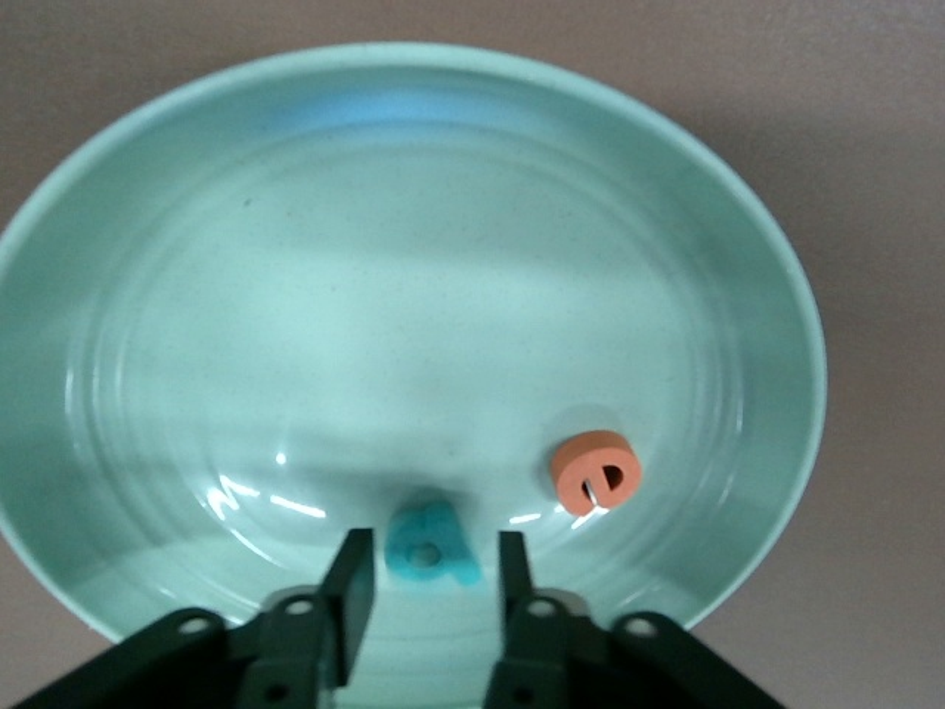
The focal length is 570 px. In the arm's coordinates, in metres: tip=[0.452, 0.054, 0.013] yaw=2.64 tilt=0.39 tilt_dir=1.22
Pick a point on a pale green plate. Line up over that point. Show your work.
Pale green plate: pixel (330, 291)
Going straight down, the gripper lands at: (438, 553)
Error right in the image ≈ -0.023 m
Error up in the image ≈ 0.080 m
Image right, in the arm's axes = (cos(yaw), sin(yaw)) = (cos(2.64), sin(2.64)) = (-0.877, 0.481)
Image up, in the arm's axes = (-sin(yaw), cos(yaw)) = (-0.481, -0.877)
Move = error right * image right + error up * image up = -0.023 * (-0.877, 0.481) + 0.080 * (-0.481, -0.877) = (-0.018, -0.081) m
Target = tip + move = (0.452, 0.054) + (-0.018, -0.081) = (0.434, -0.027) m
Length of the move = sqrt((-0.018)^2 + (-0.081)^2) = 0.083 m
Already lined up (within 0.02 m)? 0.083 >= 0.02, so no
